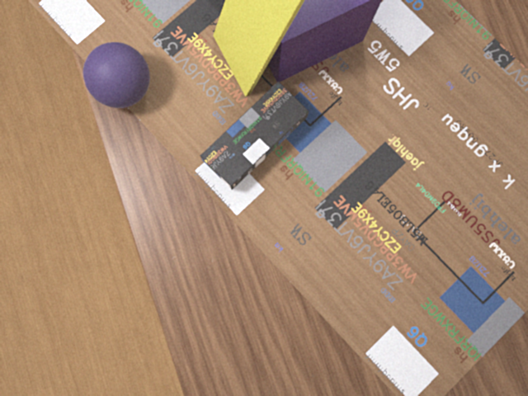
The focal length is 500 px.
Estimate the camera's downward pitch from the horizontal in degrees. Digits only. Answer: 82
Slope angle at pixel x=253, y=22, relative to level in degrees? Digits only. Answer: 71
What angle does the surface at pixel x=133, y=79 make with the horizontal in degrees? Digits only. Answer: 51
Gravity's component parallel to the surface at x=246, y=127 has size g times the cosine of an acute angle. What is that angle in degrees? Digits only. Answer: 90
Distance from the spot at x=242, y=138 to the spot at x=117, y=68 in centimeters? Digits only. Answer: 14.0
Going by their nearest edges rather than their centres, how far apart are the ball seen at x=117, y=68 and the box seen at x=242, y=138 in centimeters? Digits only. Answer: 8.6
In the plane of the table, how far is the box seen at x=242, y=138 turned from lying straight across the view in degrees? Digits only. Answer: 45
